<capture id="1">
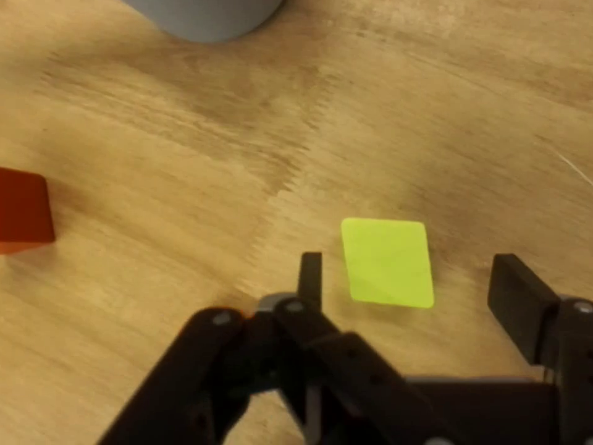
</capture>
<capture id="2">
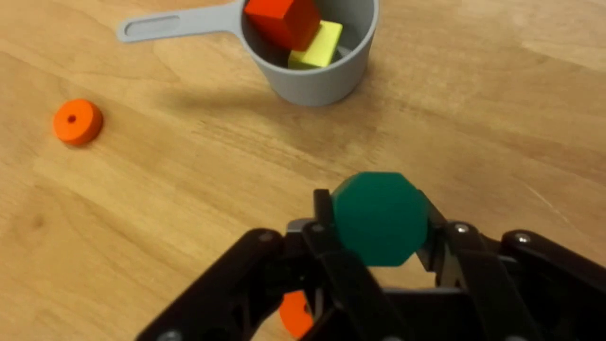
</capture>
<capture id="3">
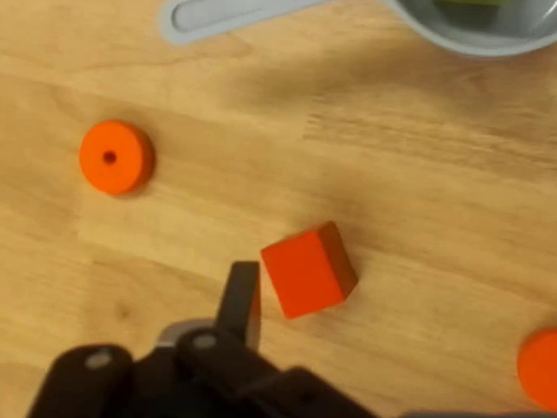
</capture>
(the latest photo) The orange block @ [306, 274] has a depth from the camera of two hundred forty-six millimetres.
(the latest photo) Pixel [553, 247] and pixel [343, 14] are one hundred thirty-six millimetres apart.
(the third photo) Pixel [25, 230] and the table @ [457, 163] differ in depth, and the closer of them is the table @ [457, 163].
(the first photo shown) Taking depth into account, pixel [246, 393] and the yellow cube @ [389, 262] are sixty-one millimetres apart.
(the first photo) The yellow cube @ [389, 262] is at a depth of one hundred forty-eight millimetres.
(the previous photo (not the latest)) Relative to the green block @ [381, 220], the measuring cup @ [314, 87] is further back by seventy-four millimetres.
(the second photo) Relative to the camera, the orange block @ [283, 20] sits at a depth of two hundred three millimetres.
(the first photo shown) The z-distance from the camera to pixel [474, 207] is one hundred seventy-six millimetres.
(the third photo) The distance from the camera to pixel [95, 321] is three hundred seventeen millimetres.
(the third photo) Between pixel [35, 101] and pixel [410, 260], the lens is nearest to pixel [410, 260].
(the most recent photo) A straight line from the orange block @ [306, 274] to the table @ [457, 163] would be eighty-two millimetres long.
